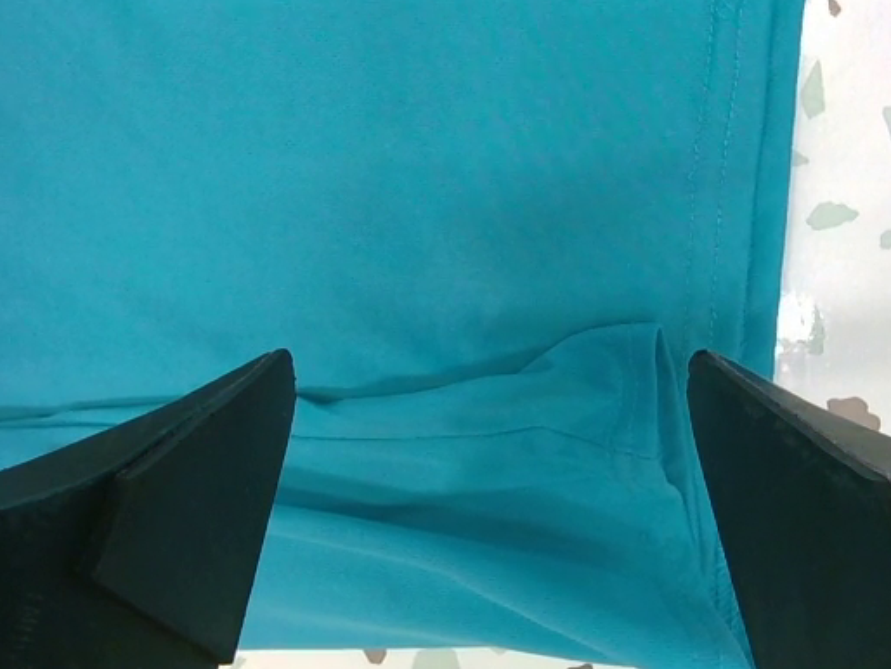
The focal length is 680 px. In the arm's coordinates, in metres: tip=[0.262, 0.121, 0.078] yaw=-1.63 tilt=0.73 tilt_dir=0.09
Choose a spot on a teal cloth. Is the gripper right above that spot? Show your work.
Teal cloth: pixel (434, 129)
Spot straight below the gripper: (520, 310)
Gap right in the picture ≈ -0.026 m
Gap up in the picture ≈ 0.057 m
Picture right, in the arm's axes = (cos(yaw), sin(yaw)) = (cos(-1.63), sin(-1.63)) = (-0.059, -0.998)
Picture up, in the arm's axes = (-sin(yaw), cos(yaw)) = (0.998, -0.059)
Move = gap right × picture right + gap up × picture up = -0.026 × (-0.059, -0.998) + 0.057 × (0.998, -0.059) = (0.058, 0.023) m
New position = tip + move = (0.262, 0.121) + (0.058, 0.023) = (0.320, 0.144) m
Length of the move = √(0.058² + 0.023²) = 0.062 m
Lined up (within 0.02 m)? 0.062 ≥ 0.02, so no
